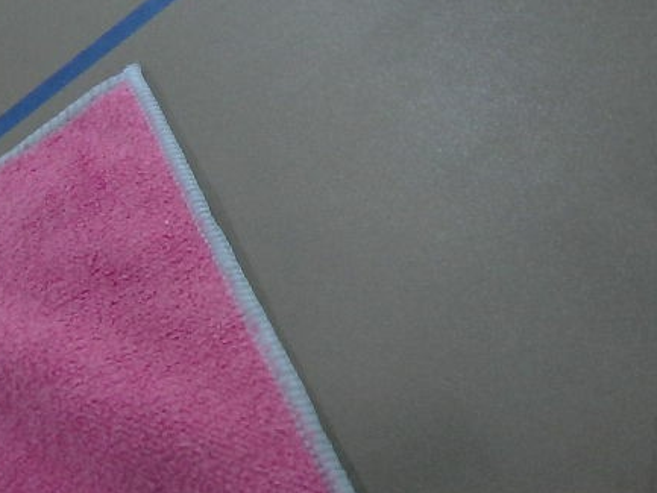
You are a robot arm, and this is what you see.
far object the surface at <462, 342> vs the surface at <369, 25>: The surface at <369, 25>.
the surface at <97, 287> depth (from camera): 0.231m.
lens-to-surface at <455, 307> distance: 0.189m.
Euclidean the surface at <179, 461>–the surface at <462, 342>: 0.085m.
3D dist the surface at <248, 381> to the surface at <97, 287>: 0.066m.
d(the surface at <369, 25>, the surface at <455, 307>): 0.105m.
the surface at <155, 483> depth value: 0.195m.
